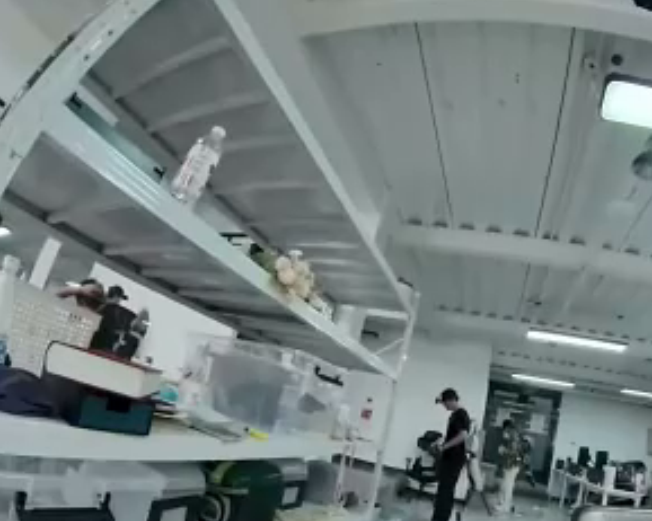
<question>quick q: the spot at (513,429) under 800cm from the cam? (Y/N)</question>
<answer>Y</answer>
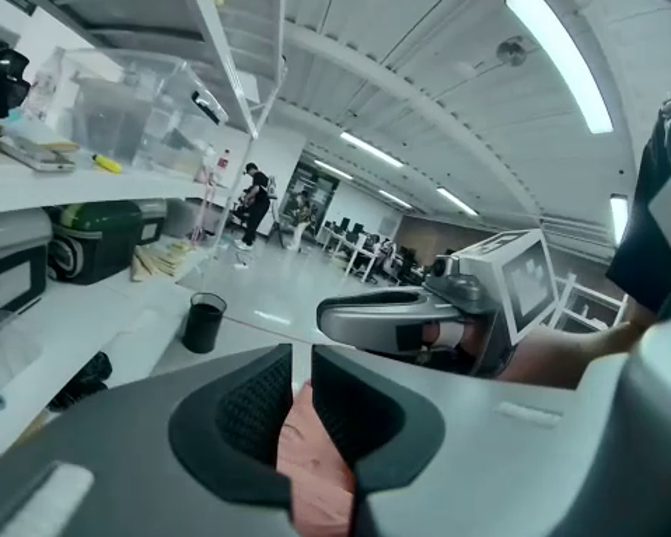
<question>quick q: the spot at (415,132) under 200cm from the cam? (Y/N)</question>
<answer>N</answer>
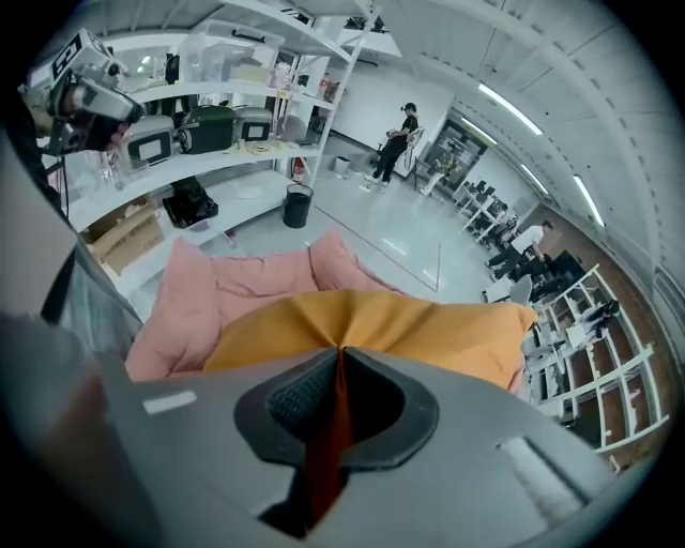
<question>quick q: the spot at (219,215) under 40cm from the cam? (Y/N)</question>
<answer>N</answer>
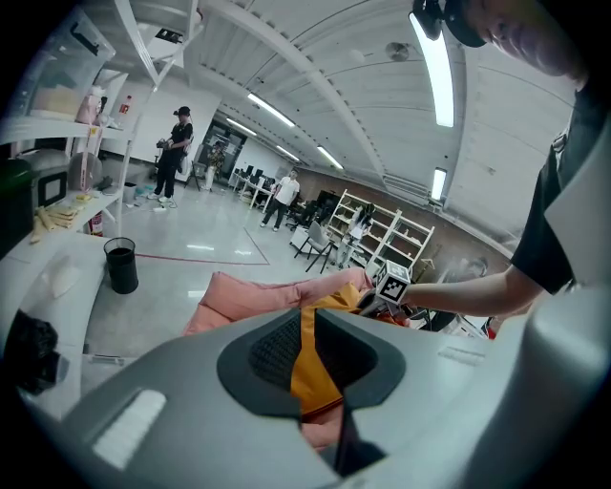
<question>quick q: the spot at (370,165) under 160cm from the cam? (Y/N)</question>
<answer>N</answer>
